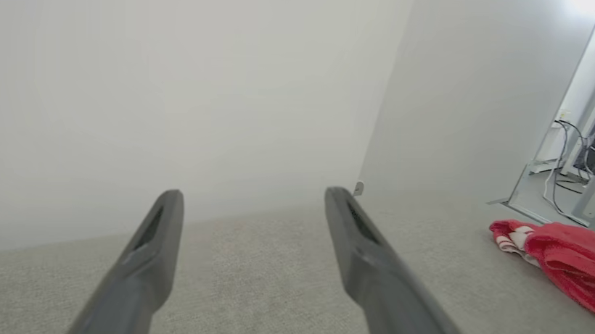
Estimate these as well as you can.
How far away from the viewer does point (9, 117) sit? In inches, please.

Somewhere near 14.5 in.

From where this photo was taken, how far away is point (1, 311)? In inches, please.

Point (1, 311) sits about 9.4 in away.

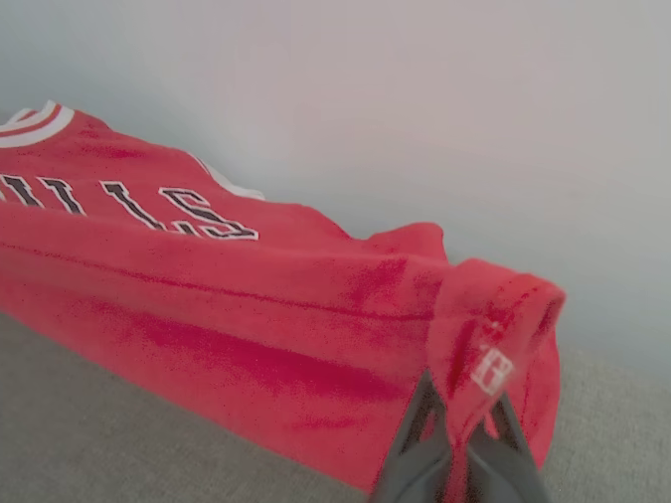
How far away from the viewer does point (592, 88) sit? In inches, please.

Somewhere near 11.0 in.

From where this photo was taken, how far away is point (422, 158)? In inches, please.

Point (422, 158) sits about 14.7 in away.

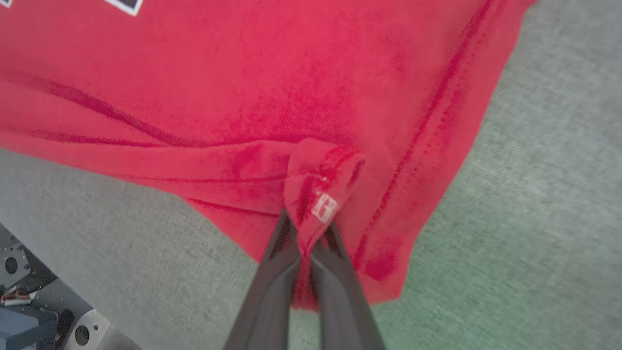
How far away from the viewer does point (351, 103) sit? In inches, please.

Somewhere near 4.1 in.

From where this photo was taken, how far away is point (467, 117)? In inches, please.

Point (467, 117) sits about 3.8 in away.

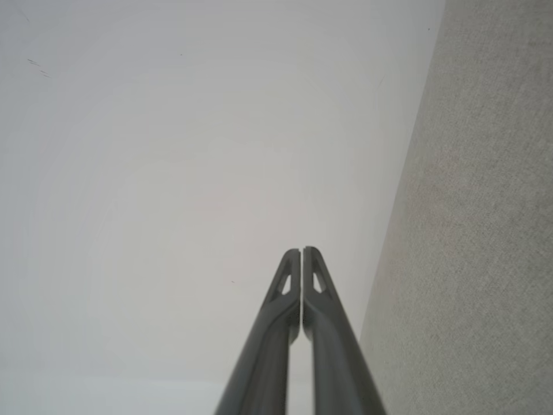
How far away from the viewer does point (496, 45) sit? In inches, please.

Somewhere near 7.6 in.

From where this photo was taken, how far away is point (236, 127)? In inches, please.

Point (236, 127) sits about 21.0 in away.

